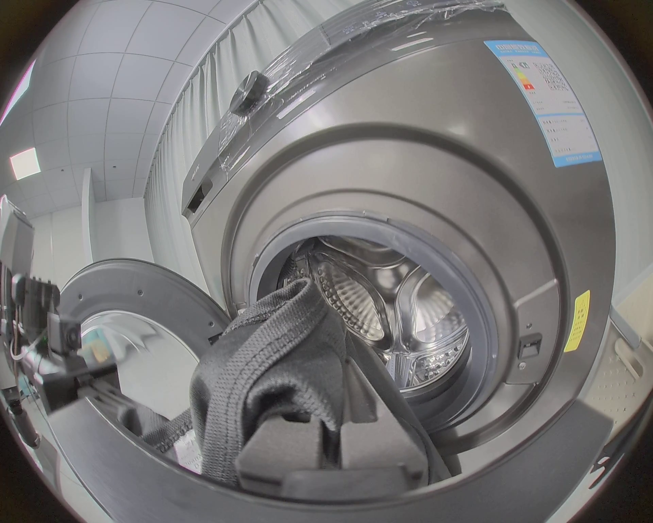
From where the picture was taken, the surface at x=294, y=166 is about 6.4 inches away.
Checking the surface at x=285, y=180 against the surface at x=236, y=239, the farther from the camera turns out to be the surface at x=236, y=239.
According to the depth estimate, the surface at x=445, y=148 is 3.7 inches from the camera.
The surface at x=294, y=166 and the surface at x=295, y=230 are 2.6 inches apart.
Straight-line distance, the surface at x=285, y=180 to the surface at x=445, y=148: 5.8 inches.
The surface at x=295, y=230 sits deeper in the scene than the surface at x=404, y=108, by 3.2 inches.
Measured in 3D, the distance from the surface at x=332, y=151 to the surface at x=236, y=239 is 7.4 inches.
